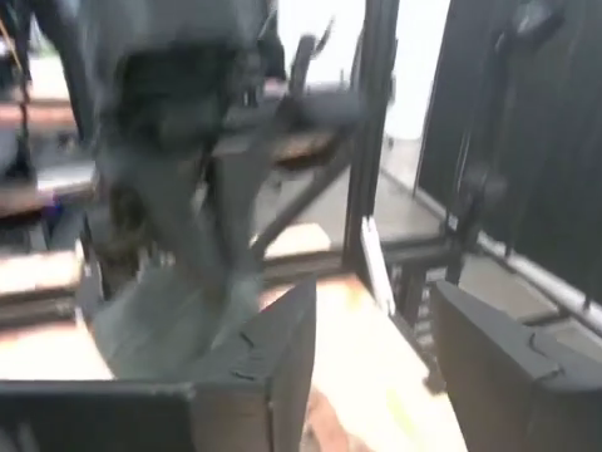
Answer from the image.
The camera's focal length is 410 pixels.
1. Which one is more distant from the lens: the surface at 197,99 or the surface at 600,42?
The surface at 600,42.
2. Tell me which of the surface at 542,114 and the surface at 447,147 sits nearer to the lens.
The surface at 542,114.
3. What's the straight distance from the surface at 141,214 over to the surface at 538,163?
248 centimeters.
4. Depth of the surface at 538,163 from the viewer?
218 centimeters.
5. How far from the camera would you say the surface at 141,214 is?
17 centimeters.
6. Is the surface at 544,134 more than 80 centimeters from where the picture was taken?
Yes.
7. what is distance between the surface at 544,134 and the surface at 197,99
240 centimeters.
